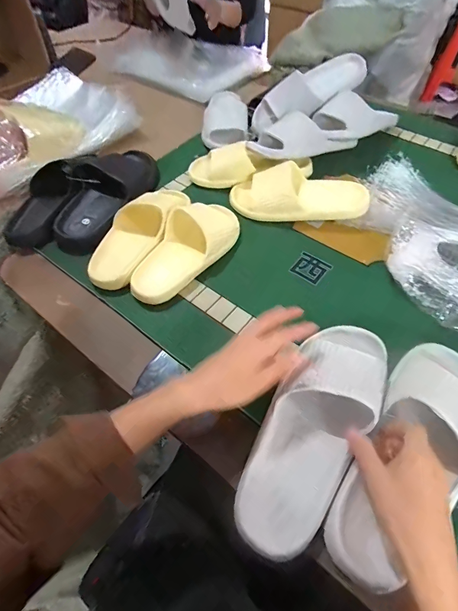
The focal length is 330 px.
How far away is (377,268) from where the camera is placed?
560 mm

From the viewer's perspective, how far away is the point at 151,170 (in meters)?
0.725

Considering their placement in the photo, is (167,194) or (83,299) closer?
(83,299)

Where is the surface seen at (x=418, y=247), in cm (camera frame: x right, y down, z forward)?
(29.7, -9.1, 52.2)

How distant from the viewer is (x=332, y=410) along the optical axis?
0.404 meters

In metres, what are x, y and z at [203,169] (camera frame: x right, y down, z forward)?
(-0.052, -0.280, 0.684)

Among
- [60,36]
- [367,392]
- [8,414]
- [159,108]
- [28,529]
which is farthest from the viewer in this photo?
[60,36]

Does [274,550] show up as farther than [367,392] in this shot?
No

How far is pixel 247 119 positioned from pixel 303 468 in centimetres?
75.3

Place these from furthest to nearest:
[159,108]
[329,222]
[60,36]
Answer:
[60,36] → [159,108] → [329,222]

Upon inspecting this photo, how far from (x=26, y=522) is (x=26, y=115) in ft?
2.823

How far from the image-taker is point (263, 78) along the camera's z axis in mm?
1087

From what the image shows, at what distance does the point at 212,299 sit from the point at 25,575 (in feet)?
1.221

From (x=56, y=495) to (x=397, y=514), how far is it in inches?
11.93

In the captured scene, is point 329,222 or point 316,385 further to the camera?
point 329,222

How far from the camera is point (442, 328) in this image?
0.507 metres

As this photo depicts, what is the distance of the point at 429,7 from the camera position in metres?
1.224

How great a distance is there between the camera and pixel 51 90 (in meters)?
0.944

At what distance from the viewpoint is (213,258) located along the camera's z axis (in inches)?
21.94

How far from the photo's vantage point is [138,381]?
457 millimetres

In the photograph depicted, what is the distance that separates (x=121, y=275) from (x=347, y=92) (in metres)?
0.640

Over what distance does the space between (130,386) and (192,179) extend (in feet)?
1.445

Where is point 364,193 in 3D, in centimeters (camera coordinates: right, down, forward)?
(24.8, -20.4, 60.6)
